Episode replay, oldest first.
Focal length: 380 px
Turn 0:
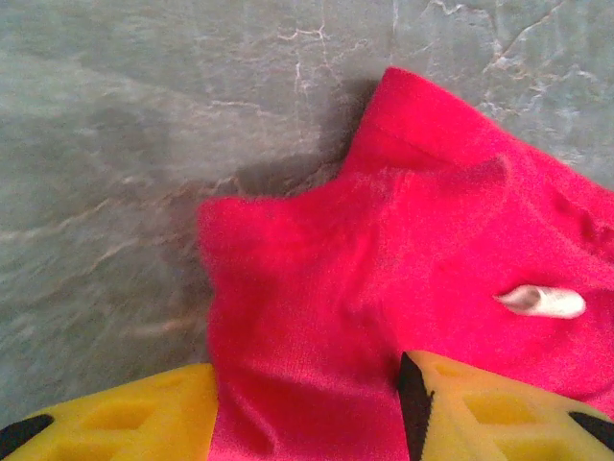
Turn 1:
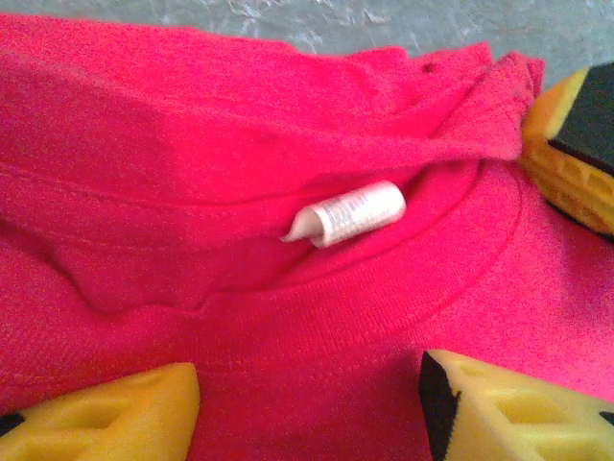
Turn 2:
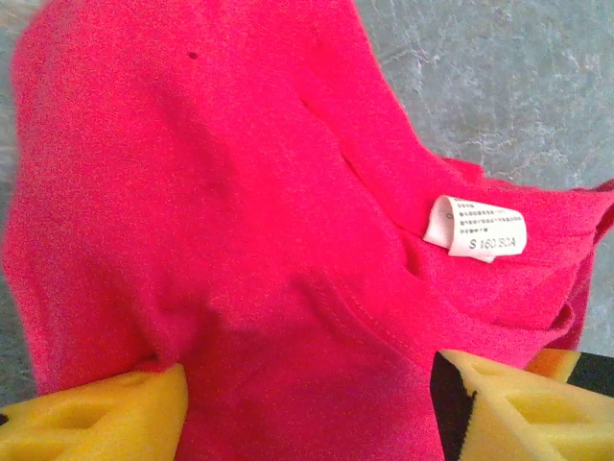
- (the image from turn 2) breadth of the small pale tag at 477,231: 0.019 metres
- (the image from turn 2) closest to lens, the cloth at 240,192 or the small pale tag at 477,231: the cloth
